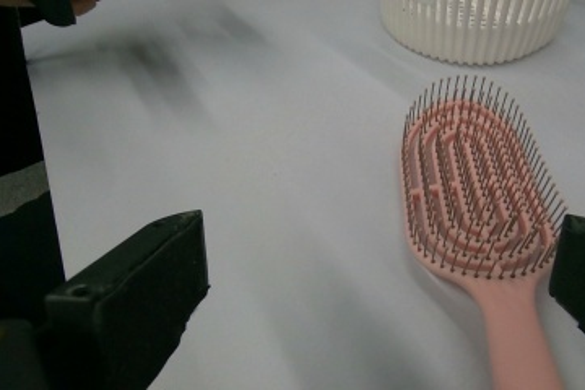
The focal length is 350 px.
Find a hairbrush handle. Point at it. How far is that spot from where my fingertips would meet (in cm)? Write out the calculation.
Where the fingertips would meet: at (370, 215), depth ~ 11.2 cm
Hairbrush handle: at (524, 364), depth ~ 12.3 cm
Ahead = object depth - fingertip depth = 12.3 - 11.2 = 1.1 cm
Right of the fingertips ~ 5.5 cm
Down from the fingertips ~ 5.3 cm
Total distance = sqrt(ahead**2 + right**2 + down**2) = sqrt(1.1**2 + 5.5**2 + 5.3**2) = 7.7 cm
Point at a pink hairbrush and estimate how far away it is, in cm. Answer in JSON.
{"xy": [485, 207], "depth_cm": 17.5}
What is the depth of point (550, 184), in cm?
19.5
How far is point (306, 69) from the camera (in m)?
0.298
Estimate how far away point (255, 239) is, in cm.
19.9
